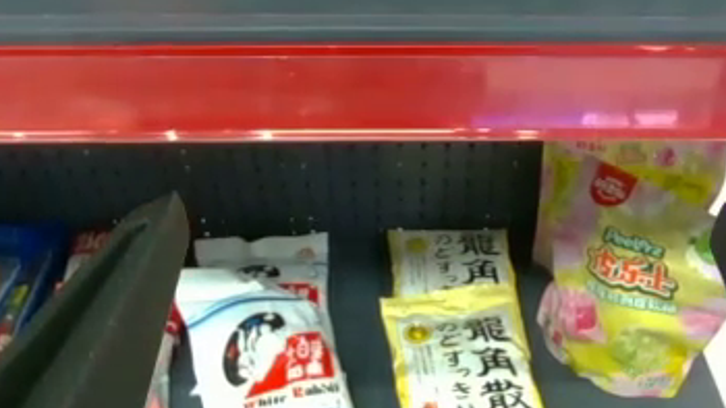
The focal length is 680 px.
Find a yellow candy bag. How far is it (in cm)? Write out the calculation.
Location: (471, 404)
Opposite edges: (396, 392), (529, 372)
Size in the image = √((529 − 396)² + (392 − 372)²) = 134 px
Physical size ≈ 11.6 cm
Distance from the camera = focal length × physical size / size in the image = 680 × 11.6 / 134 = 58.9 cm
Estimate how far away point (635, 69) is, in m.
0.277
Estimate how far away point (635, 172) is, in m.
0.544
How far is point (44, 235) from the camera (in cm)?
68.7
